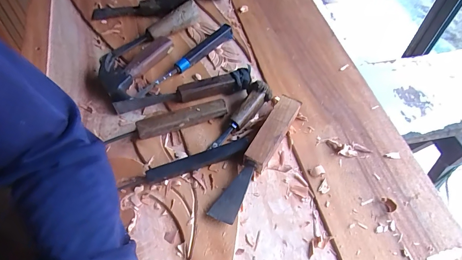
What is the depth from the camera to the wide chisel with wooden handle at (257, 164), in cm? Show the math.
Edges: (295, 99), (217, 220)
Real size parallel to the image plane ≈ 20.9 cm
Size in pixels = √((295 - 217)² + (220 - 99)²) = 144 px
Focal length ≈ 290 px
Depth = focal length · real size / size in pixels = 290 · 20.9 / 144 = 42.1 cm
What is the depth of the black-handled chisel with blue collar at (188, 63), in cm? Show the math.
Edges: (135, 95), (231, 28)
Real size parallel to the image plane ≈ 21.2 cm
Size in pixels = √((231 - 135)² + (95 - 28)²) = 117 px
Depth = focal length · real size / size in pixels = 290 · 21.2 / 117 = 52.5 cm
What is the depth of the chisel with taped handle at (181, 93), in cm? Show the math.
Edges: (117, 112), (250, 77)
Real size parallel to the image plane ≈ 22.7 cm
Size in pixels = √((250 - 117)² + (112 - 77)²) = 138 px
Depth = focal length · real size / size in pixels = 290 · 22.7 / 138 = 47.7 cm
